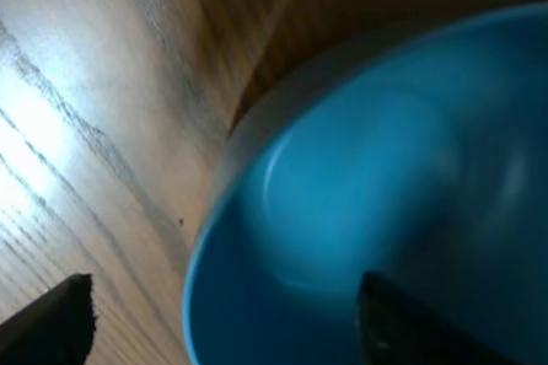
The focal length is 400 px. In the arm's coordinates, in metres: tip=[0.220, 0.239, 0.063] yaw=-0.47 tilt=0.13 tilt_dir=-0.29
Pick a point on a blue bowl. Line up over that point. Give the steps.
Blue bowl: pixel (414, 170)
Spot straight below the gripper: (189, 157)
Error right in the picture ≈ 0.098 m
Error up in the picture ≈ -0.009 m
Picture right, in the arm's axes = (cos(yaw), sin(yaw)) = (cos(-0.47), sin(-0.47)) = (0.892, -0.453)
Picture up, in the arm's axes = (-sin(yaw), cos(yaw)) = (0.453, 0.892)
Move = error right × picture right + error up × picture up = 0.098 × (0.892, -0.453) + (-0.009) × (0.453, 0.892) = (0.083, -0.052) m
Goal = tip + move = (0.220, 0.239) + (0.083, -0.052) = (0.303, 0.187) m
Length of the move = √(0.083² + (-0.052)²) = 0.098 m
Lined up already (within 0.02 m)? 0.098 ≥ 0.02, so no
